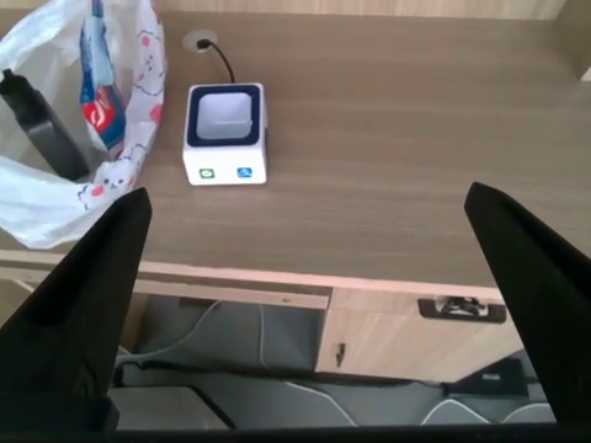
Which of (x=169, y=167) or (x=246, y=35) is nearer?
(x=169, y=167)

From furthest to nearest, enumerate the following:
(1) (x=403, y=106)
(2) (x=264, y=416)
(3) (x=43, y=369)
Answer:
(2) (x=264, y=416)
(1) (x=403, y=106)
(3) (x=43, y=369)

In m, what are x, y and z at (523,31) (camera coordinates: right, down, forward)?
(0.363, -0.304, 0.655)

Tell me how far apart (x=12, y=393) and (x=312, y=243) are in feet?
1.31

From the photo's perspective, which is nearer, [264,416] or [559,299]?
[559,299]

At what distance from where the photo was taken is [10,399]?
59 millimetres

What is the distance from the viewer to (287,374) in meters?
1.05

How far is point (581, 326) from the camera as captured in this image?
7.9cm

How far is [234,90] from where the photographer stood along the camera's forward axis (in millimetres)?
485

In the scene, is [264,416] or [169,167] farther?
[264,416]

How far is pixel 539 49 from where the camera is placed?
631 mm

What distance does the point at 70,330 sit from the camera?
72 mm

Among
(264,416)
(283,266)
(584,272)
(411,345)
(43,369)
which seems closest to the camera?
(43,369)

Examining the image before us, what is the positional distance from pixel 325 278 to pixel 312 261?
2.4cm

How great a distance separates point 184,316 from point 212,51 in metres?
0.75

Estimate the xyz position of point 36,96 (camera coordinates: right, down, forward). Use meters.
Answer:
(-0.284, -0.137, 0.423)

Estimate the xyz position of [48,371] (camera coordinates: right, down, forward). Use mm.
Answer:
(-41, 25, 65)

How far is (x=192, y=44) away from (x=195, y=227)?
13.40 inches

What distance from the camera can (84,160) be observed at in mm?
498

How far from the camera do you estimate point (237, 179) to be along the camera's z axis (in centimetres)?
48.2

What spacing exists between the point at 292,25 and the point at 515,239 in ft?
2.14

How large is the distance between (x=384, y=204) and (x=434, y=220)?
0.193ft

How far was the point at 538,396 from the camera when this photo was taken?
1039 millimetres
